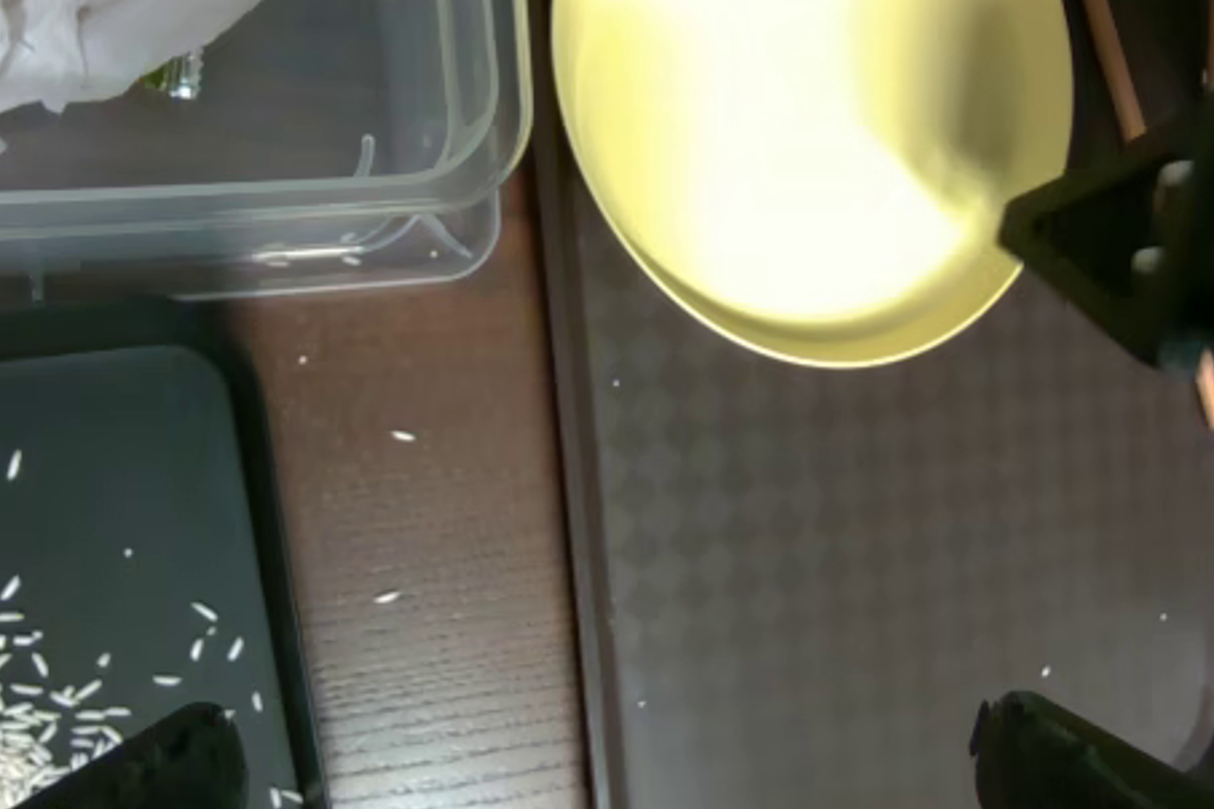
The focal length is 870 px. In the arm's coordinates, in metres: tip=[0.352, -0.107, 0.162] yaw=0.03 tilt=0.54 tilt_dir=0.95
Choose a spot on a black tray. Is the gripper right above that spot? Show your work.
Black tray: at (132, 521)
Going straight down, the gripper lands at: (402, 534)
Offset right in the picture ≈ -0.070 m
Offset up in the picture ≈ 0.006 m
Picture right, in the arm's axes = (cos(yaw), sin(yaw)) = (cos(0.03), sin(0.03)) = (1.000, 0.030)
Picture up, in the arm's axes = (-sin(yaw), cos(yaw)) = (-0.030, 1.000)
Move = offset right · picture right + offset up · picture up = -0.070 · (1.000, 0.030) + 0.006 · (-0.030, 1.000) = (-0.070, 0.004) m
Goal = tip + move = (0.352, -0.107) + (-0.070, 0.004) = (0.282, -0.103) m
Distance to move = √((-0.070)² + 0.004²) = 0.070 m
Lined up (within 0.02 m)? 0.070 ≥ 0.02, so no
